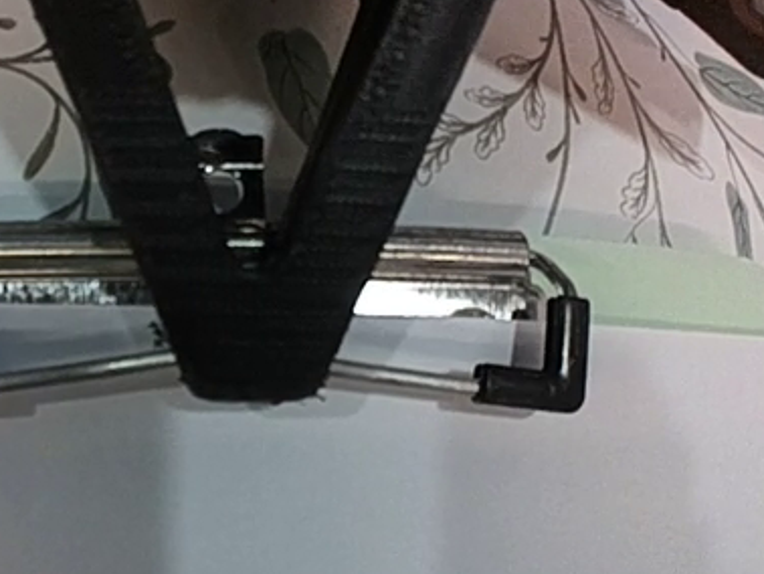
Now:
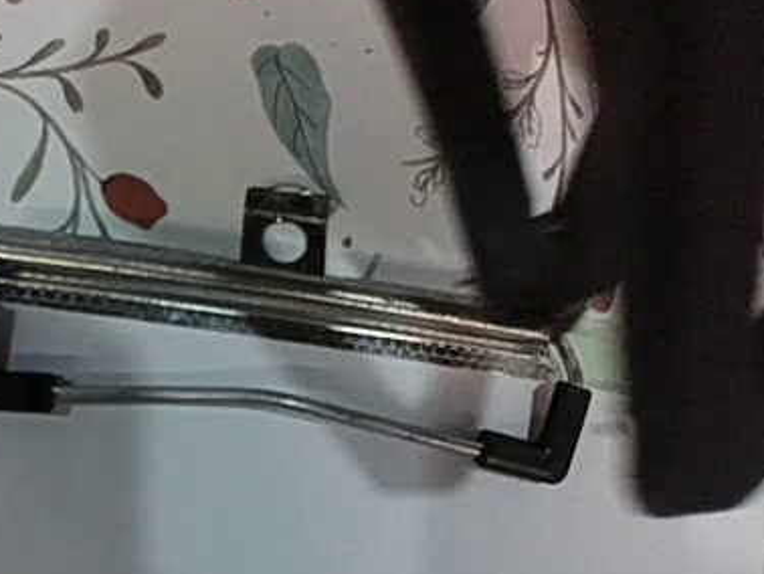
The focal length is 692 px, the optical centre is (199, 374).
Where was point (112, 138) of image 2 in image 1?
hidden
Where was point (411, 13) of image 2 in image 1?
moved
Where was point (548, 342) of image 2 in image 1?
moved
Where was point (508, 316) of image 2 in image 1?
moved
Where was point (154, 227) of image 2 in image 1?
hidden
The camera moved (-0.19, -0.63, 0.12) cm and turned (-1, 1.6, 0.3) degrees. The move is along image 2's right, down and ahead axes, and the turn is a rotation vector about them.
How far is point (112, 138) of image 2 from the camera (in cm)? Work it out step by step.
Match in image 1: hidden, so can't triangulate
Depth by eye ≈ 10.9 cm
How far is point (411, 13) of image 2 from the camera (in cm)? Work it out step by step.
Match in image 1: it moved, so can't triangulate
Depth by eye ≈ 6.9 cm
